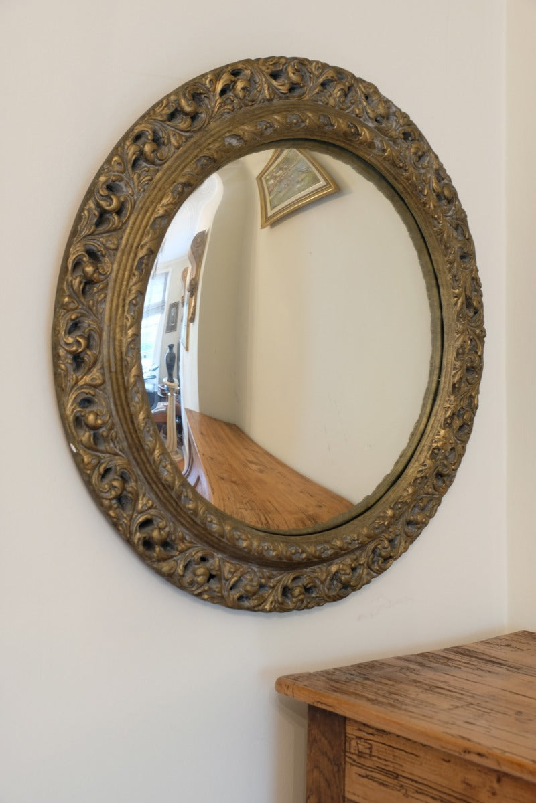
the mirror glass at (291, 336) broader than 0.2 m yes
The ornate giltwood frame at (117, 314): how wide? 0.56 m
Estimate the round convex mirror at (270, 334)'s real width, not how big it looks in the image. 0.58 m
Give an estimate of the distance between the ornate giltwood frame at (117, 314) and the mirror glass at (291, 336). 0.22 m
